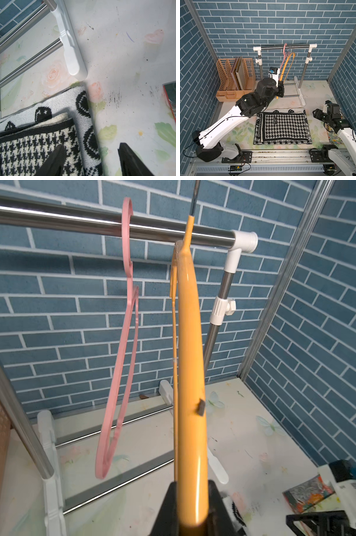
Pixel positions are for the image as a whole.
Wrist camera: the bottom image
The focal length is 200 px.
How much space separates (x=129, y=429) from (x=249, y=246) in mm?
530

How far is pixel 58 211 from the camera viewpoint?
0.745 feet

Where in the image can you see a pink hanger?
(123,340)

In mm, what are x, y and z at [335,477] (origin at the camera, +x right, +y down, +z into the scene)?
(263, 186, 303)

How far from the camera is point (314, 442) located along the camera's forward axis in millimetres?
645

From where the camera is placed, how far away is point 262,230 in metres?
0.533

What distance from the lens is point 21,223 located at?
0.730 feet

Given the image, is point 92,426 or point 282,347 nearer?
point 92,426

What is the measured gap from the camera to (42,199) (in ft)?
1.171

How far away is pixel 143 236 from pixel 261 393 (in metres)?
0.766

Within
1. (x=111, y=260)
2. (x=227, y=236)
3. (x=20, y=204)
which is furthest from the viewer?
(x=111, y=260)

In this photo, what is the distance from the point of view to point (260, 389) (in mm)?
844

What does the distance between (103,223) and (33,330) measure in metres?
0.329

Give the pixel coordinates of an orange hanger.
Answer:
[190, 352]

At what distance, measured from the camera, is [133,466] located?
0.522 meters

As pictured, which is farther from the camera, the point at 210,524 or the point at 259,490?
the point at 259,490

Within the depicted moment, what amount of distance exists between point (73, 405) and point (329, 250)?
85.3cm

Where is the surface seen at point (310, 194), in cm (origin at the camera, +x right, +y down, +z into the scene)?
(36.1, -41.4, 52.4)

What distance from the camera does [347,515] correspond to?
27.7 cm
